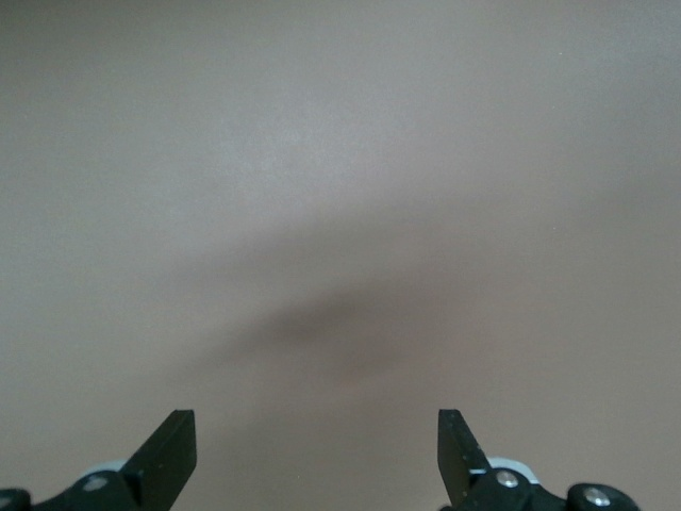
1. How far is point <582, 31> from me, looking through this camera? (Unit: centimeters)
I'd estimate 35 centimeters.
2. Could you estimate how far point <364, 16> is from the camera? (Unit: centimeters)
Looks like 33 centimeters.
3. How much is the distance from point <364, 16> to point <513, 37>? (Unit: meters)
roughly 0.13 meters
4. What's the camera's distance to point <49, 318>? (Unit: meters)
Around 0.34 meters.
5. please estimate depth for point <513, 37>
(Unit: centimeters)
Somewhere near 35 centimeters.
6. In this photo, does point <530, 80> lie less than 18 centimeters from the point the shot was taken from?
no
